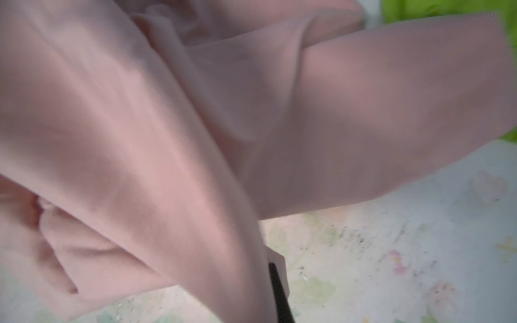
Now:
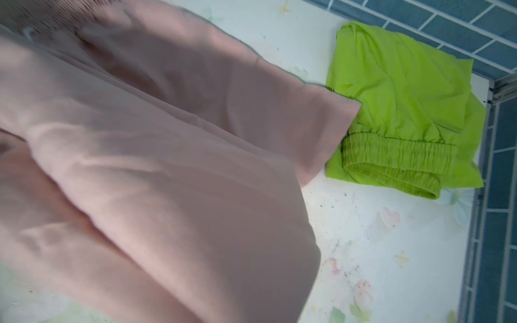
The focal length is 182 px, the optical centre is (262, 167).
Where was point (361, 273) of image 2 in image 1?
[439, 272]
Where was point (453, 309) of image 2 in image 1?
out of view
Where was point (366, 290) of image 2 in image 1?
[447, 295]
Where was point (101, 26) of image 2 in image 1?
out of view
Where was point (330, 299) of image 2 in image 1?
[392, 309]
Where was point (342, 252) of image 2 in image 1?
[410, 242]
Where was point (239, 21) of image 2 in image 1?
out of view
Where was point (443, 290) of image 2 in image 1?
out of view
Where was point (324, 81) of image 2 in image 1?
out of view
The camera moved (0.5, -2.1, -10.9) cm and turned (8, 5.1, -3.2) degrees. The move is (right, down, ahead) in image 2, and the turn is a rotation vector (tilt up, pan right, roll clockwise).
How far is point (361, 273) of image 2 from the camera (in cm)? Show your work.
Match in image 1: (439, 272)
Lens distortion: small, but non-square pixels can throw off triangulation
Depth: about 31.0 cm
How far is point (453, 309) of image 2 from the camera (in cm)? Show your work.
Match in image 1: out of view, so can't triangulate
Depth: about 31.7 cm
